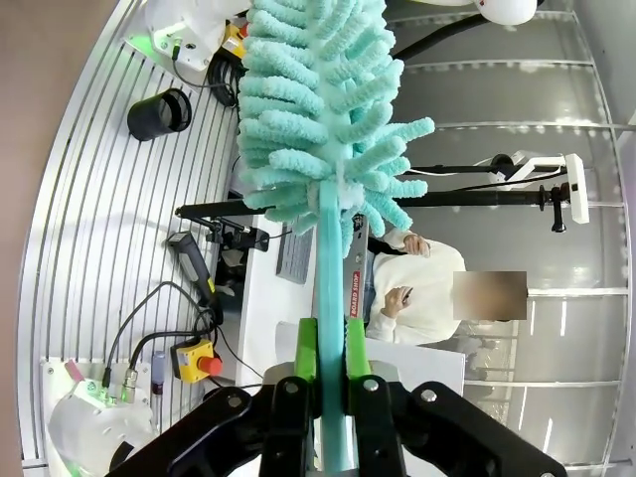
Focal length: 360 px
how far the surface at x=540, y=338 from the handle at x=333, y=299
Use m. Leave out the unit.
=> 2.520
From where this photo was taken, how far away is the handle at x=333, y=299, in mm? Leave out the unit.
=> 129
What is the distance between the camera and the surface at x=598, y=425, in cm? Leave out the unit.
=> 170.9
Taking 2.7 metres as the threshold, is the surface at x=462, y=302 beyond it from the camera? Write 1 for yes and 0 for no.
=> 0
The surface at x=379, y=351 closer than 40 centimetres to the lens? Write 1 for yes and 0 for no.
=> 0
